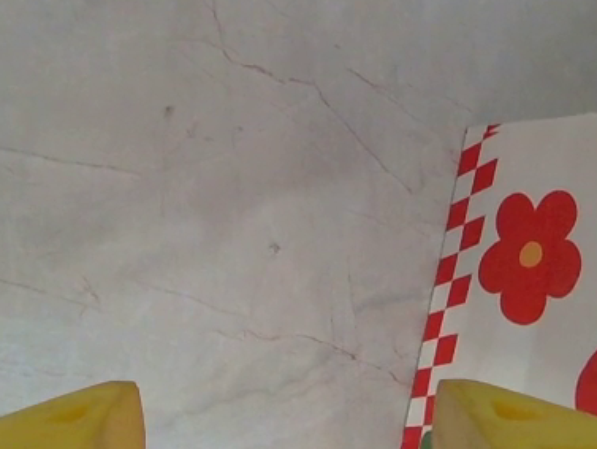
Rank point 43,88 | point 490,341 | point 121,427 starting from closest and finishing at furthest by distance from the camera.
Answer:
point 121,427 < point 43,88 < point 490,341

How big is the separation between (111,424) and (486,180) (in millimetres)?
195

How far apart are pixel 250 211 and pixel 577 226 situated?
0.107 meters

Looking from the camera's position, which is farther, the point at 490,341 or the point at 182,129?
the point at 490,341

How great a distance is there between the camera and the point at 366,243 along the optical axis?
0.789ft

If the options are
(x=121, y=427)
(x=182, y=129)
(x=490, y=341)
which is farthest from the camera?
(x=490, y=341)

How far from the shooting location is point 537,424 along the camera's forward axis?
0.251 feet

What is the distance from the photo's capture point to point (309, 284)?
0.756 ft

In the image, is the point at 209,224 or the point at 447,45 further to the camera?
the point at 447,45

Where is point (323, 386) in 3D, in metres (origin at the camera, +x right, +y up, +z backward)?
(0.009, -0.060, -0.237)

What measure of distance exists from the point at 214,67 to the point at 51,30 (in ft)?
0.173

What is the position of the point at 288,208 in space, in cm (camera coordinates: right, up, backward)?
(-0.3, 0.6, -22.4)

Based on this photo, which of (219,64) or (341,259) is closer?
(219,64)

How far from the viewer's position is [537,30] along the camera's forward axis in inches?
10.75

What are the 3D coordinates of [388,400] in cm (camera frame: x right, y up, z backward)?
(3.5, -6.9, -25.1)

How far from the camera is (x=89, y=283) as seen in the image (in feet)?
0.636

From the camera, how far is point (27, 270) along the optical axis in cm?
18.5

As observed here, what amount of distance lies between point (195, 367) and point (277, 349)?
0.031 meters

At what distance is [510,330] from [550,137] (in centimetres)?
6.9

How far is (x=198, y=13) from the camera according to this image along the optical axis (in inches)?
7.94

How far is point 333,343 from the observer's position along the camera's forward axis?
23.7 cm

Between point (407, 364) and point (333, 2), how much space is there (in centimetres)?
14.4

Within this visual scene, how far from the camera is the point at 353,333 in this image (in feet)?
0.791
